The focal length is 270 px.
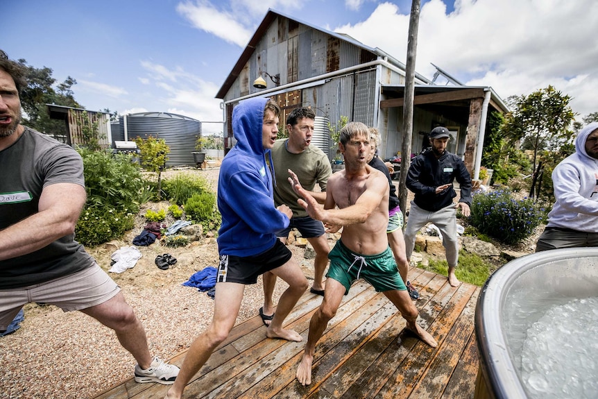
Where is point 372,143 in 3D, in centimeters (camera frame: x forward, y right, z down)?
(273, 73, -56)

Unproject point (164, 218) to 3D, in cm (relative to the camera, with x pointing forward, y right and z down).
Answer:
(540, -266, 37)

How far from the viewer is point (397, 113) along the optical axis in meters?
10.9

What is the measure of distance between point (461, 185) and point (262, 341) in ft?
9.33

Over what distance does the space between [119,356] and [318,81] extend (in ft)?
36.7

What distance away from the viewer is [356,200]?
1.85m

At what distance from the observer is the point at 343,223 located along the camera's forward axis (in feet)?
5.24

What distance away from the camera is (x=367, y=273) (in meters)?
2.01

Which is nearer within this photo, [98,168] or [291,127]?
[291,127]

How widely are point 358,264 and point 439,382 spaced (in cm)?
97

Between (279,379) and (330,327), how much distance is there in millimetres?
725

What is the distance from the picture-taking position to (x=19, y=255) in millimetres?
1133

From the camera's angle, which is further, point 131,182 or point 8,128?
point 131,182

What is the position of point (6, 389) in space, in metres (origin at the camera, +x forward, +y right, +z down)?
(2.11, -2.26, 1.47)

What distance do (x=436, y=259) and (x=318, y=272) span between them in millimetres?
2970

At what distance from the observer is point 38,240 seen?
3.83ft

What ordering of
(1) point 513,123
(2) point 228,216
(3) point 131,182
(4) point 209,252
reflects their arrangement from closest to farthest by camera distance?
(2) point 228,216, (4) point 209,252, (3) point 131,182, (1) point 513,123

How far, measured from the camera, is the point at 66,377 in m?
2.25

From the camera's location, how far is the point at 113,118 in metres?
16.0

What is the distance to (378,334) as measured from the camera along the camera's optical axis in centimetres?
238

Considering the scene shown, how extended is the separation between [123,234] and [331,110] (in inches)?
342

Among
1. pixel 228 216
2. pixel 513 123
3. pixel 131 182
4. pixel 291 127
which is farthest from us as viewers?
pixel 513 123

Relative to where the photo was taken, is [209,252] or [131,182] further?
[131,182]
